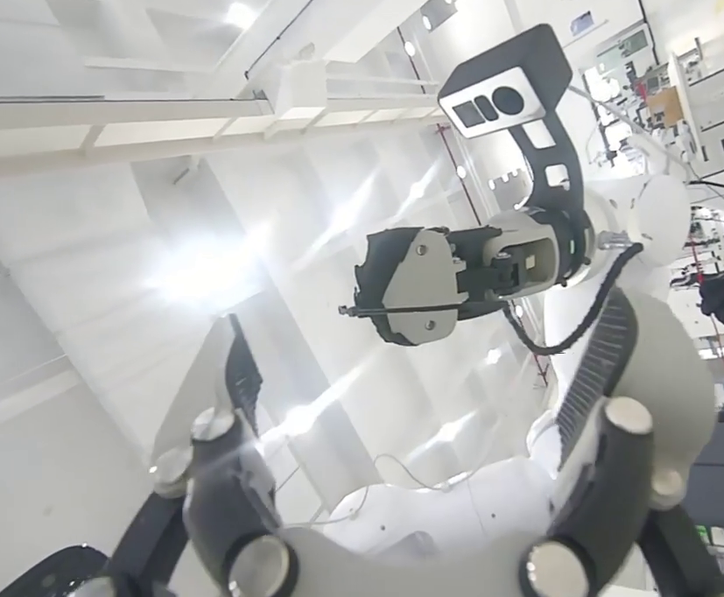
(1) What depth does the camera see the point at 273,141 at? Reply in plain English.
Solution: 5.95 m.
(2) Which is farther out, the point at 717,458 or the point at 333,7? Reply in plain English.
Solution: It's the point at 333,7.
(3) In this image, which is closer: the point at 426,427 or the point at 420,86? Reply in plain English.
Solution: The point at 426,427 sits closer.
(4) Has the point at 104,256 got more than 7 m of space between it and the camera?
Solution: no
